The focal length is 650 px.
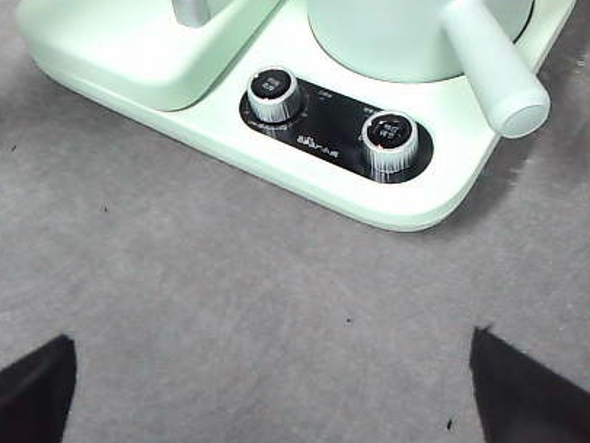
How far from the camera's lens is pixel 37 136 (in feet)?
1.72

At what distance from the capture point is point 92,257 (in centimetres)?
46.1

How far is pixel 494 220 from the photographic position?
43.0cm

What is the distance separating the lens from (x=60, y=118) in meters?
0.53

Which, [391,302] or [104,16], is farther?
[104,16]

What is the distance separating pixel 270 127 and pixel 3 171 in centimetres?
23.2

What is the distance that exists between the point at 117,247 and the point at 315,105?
0.17 m

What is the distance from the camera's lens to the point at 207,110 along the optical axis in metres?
0.44

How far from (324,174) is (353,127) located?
38mm

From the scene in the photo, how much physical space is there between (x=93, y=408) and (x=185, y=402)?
58 mm

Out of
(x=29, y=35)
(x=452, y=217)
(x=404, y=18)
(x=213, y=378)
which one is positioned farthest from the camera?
(x=29, y=35)

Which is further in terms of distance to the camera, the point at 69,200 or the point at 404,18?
the point at 69,200

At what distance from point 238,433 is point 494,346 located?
0.30 meters

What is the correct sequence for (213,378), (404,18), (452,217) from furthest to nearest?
(452,217) > (213,378) > (404,18)

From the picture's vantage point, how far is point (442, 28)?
1.240ft

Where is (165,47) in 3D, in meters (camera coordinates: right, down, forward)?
(-0.087, -0.117, 0.433)

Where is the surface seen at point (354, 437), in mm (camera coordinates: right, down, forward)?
(33, 122, 377)

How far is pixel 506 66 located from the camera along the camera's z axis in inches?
13.15

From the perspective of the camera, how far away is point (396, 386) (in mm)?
387

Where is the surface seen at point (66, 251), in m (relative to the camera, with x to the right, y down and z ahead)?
(-0.164, 0.021, 0.467)

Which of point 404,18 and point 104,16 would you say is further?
point 104,16

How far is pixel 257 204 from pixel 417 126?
0.13 m

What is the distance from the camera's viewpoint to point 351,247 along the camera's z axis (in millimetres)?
435
